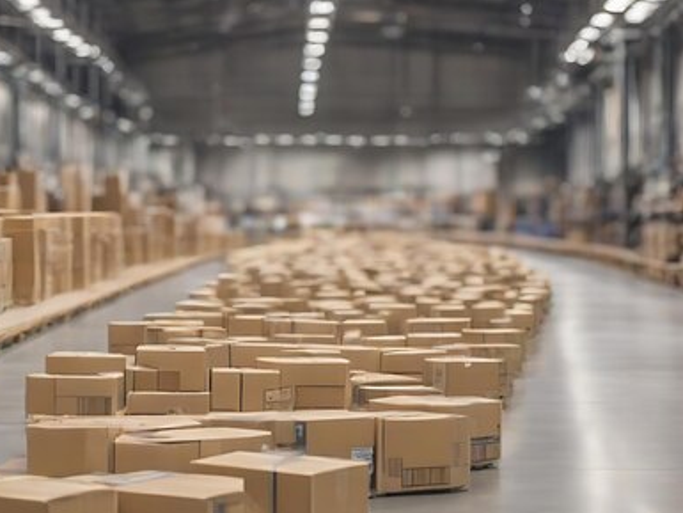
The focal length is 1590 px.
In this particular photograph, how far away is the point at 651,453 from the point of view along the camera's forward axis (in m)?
7.22

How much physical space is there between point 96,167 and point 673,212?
1688 centimetres

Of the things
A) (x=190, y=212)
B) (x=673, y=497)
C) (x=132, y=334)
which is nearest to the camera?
(x=673, y=497)

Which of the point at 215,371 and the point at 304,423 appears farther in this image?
the point at 215,371

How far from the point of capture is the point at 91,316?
15835 millimetres

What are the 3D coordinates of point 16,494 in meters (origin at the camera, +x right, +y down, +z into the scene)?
(-0.88, 0.64, 4.27)

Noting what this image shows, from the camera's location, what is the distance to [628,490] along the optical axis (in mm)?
6263

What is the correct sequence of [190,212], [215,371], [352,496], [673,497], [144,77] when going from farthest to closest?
[144,77]
[190,212]
[215,371]
[673,497]
[352,496]

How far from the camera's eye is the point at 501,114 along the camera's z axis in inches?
1646

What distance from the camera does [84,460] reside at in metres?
5.84

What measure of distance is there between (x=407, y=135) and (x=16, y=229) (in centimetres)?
2826

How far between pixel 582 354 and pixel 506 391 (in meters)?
3.15

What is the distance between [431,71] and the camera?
137 ft

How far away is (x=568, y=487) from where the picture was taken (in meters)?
6.34

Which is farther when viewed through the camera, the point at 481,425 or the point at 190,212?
the point at 190,212

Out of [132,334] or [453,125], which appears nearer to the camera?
[132,334]

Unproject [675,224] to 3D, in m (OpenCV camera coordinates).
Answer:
(5.00, -0.48, 24.03)

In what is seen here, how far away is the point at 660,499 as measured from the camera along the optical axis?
607 cm

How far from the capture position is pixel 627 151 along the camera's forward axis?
1176 inches

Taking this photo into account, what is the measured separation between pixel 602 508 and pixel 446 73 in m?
36.6

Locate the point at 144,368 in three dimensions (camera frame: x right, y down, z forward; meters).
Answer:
(-0.96, 0.54, 7.74)

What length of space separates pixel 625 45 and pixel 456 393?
21722mm

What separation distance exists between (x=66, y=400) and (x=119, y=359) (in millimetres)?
413
